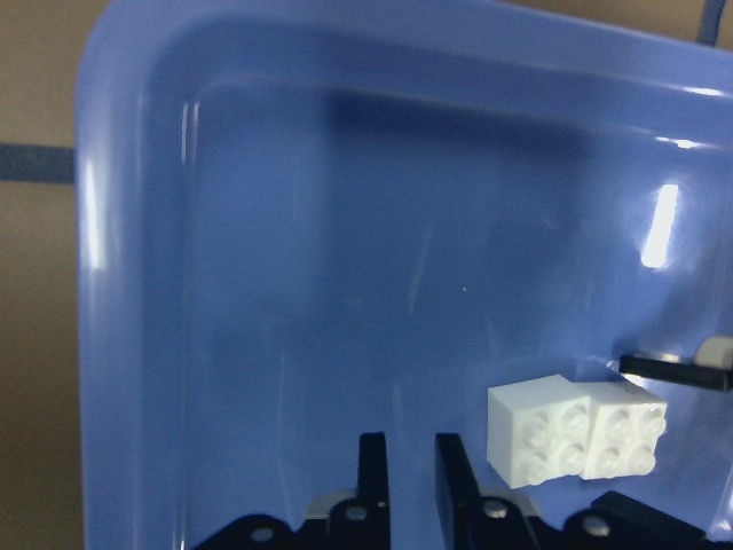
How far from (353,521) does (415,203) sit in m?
0.102

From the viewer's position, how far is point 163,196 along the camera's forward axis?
0.467 ft

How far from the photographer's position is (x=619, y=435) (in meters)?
0.201

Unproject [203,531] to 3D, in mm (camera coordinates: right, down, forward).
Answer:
(-58, 89, 185)

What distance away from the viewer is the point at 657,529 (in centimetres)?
19.7

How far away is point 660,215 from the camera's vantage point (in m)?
0.206

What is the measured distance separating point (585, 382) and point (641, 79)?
118 mm

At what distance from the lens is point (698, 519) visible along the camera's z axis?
26.1cm

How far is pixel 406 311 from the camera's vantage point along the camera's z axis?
0.607ft

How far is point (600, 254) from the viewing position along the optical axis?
202 millimetres

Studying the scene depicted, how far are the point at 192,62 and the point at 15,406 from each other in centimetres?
11.3

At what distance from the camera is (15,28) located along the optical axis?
134mm

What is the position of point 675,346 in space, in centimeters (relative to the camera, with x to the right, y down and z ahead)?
(13.0, 2.9, 22.5)

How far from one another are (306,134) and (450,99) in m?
0.047

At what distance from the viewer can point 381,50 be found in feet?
0.446

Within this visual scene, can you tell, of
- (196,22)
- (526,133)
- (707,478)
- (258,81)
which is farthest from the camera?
(707,478)

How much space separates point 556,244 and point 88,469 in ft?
0.540

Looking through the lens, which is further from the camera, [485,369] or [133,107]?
[485,369]

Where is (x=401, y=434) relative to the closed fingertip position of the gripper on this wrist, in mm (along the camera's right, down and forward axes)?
(-1, 1, 38)

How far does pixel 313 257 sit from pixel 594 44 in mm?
102

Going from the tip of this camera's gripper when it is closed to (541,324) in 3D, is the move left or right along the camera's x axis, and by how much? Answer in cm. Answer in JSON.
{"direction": "right", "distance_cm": 5.3}

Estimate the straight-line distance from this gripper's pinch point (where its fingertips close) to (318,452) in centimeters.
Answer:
4.3

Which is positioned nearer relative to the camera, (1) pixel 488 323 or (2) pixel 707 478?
(1) pixel 488 323

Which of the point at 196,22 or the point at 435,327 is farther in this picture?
the point at 435,327

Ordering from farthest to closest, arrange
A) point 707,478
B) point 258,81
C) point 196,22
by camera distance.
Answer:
point 707,478
point 258,81
point 196,22

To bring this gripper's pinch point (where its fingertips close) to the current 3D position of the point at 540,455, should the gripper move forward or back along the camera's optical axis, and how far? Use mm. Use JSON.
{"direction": "forward", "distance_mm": 31}

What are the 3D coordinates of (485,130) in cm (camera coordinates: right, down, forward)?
(3.8, -4.9, 17.6)
